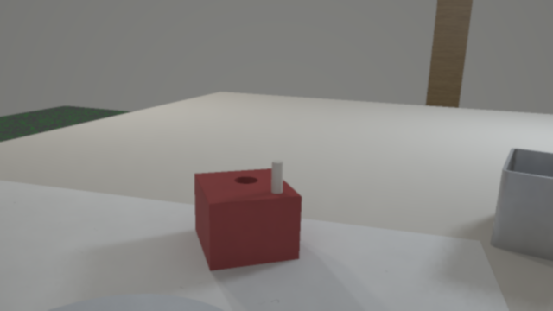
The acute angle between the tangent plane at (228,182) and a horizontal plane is 0 degrees.
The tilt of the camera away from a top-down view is 75 degrees.
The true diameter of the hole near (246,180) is 1.6 centimetres.
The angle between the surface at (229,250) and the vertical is 0 degrees.
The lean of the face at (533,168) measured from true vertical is 0 degrees.
